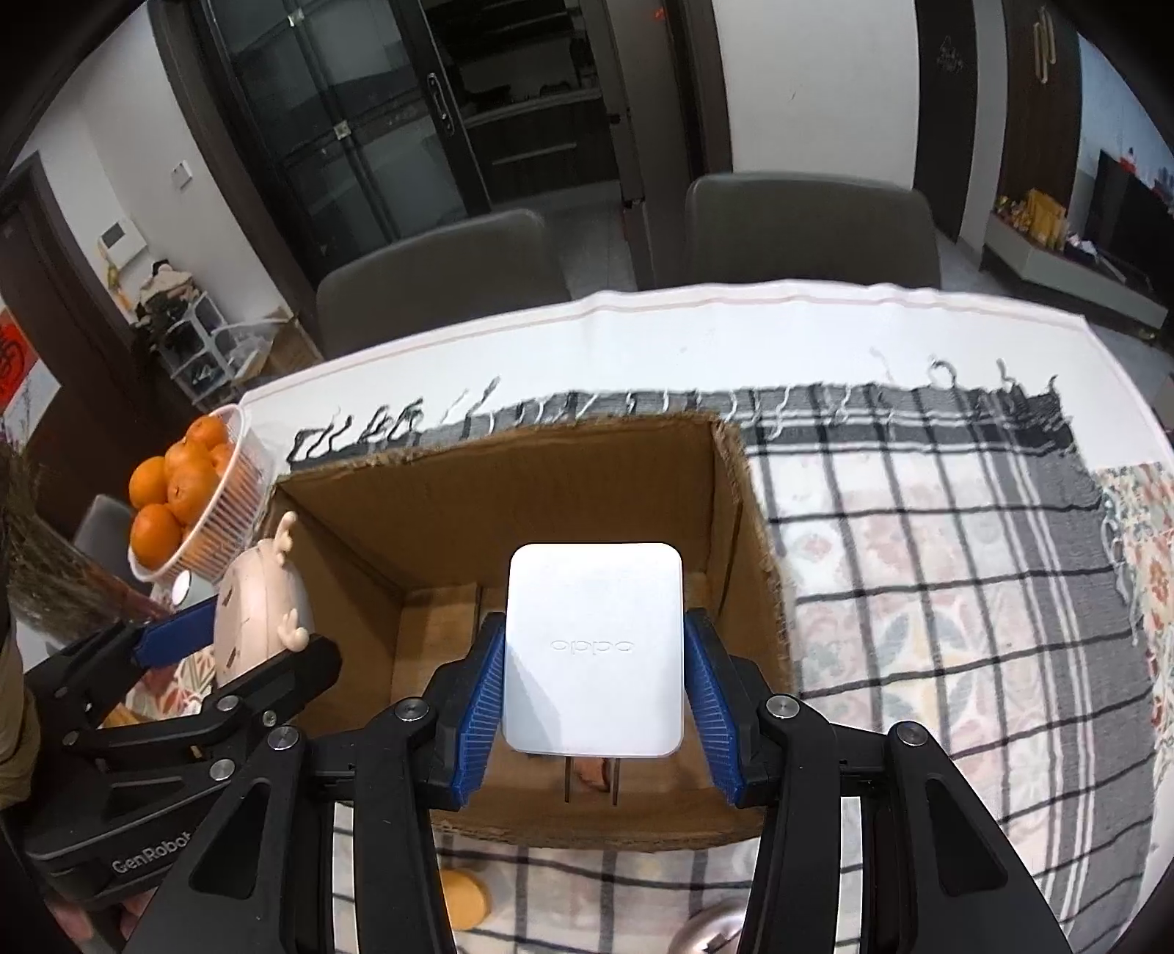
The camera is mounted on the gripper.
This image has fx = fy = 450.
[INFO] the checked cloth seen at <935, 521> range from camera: 0.27 metres
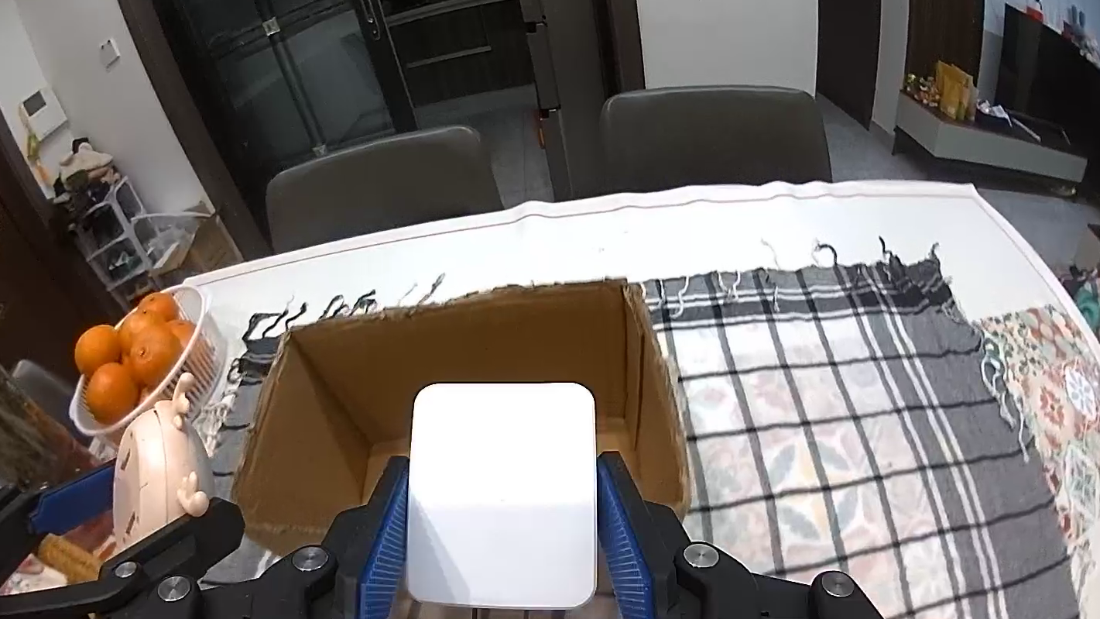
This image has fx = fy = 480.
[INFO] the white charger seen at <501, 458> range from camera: 0.11 metres
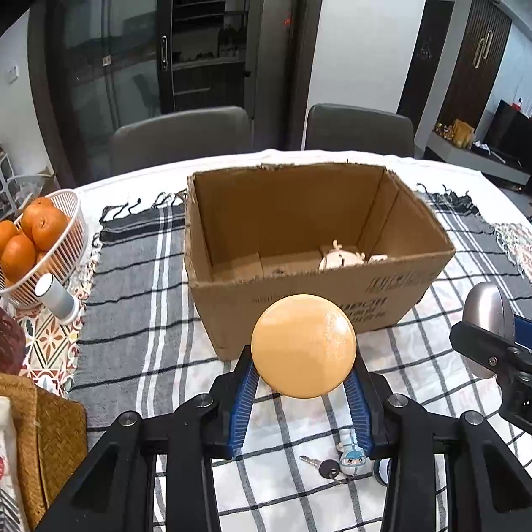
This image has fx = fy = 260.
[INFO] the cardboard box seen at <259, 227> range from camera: 0.31 metres
